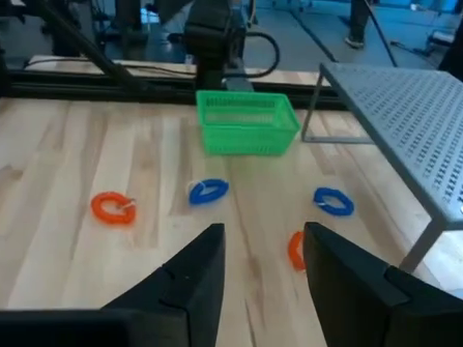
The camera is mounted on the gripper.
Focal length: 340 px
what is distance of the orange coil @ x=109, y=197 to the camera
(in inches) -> 16.5 inches or so.
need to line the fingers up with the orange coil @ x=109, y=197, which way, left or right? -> I'm going with left.
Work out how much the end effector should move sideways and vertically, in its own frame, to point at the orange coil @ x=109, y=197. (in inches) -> Move 6.8 inches left and 4.1 inches down.
